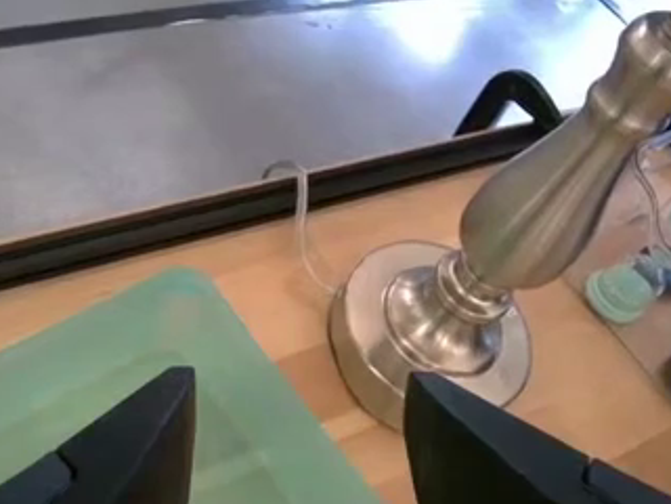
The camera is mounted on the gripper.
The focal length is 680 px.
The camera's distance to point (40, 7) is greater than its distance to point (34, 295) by 1.4 meters.
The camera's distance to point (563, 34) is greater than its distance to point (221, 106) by 0.8 meters.
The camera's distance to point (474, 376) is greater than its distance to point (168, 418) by 0.3 meters.
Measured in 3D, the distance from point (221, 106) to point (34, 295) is 1.5 meters.
